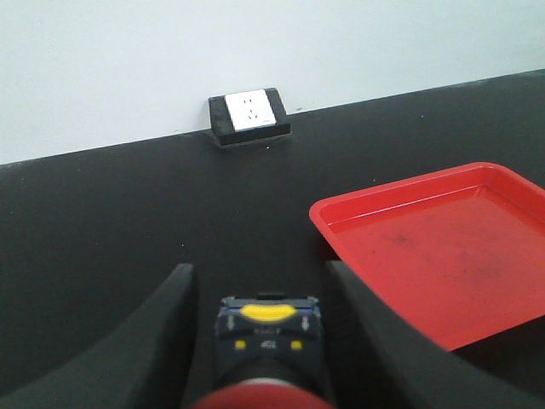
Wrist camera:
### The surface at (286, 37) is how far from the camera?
86.0 centimeters

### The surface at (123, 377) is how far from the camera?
6.5 centimeters

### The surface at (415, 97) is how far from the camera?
99.8 centimeters

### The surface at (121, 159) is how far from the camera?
80.5 centimeters

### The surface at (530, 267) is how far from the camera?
51.6 centimeters

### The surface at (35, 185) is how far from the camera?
73.8 centimeters

